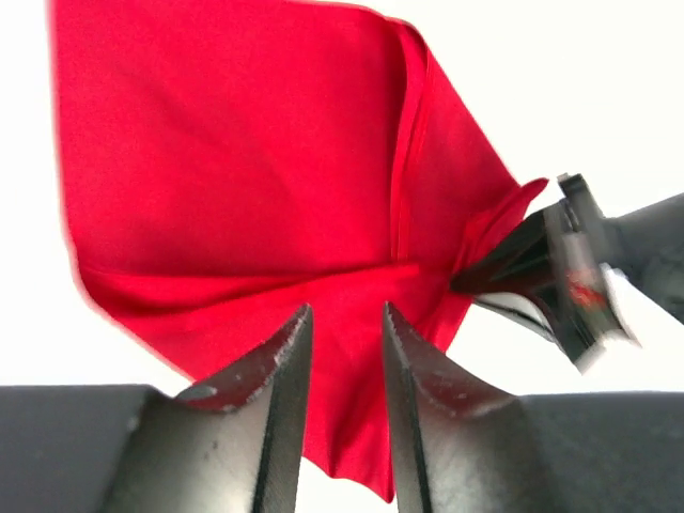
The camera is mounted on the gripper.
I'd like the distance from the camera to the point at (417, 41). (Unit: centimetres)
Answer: About 27.7 centimetres from the camera.
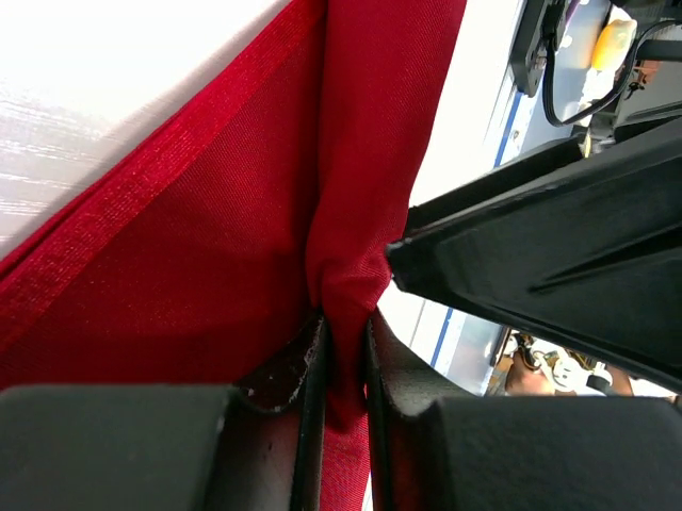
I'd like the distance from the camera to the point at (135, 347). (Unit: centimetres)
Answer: About 9.7 centimetres from the camera.
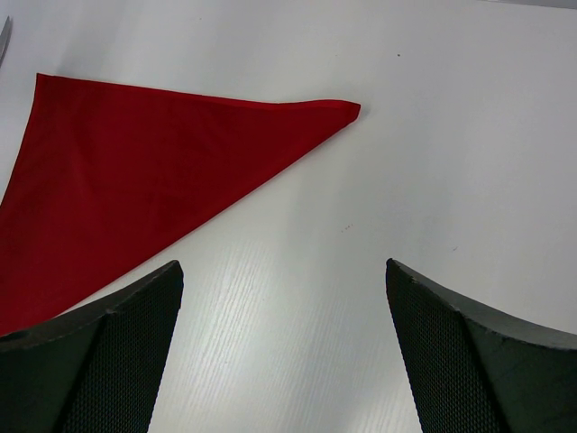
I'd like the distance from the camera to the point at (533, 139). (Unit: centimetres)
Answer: About 33.9 centimetres from the camera.
